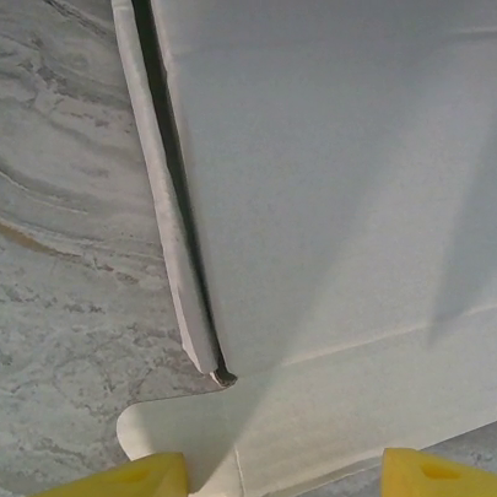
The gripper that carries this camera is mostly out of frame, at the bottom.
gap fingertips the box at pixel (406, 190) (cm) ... 8
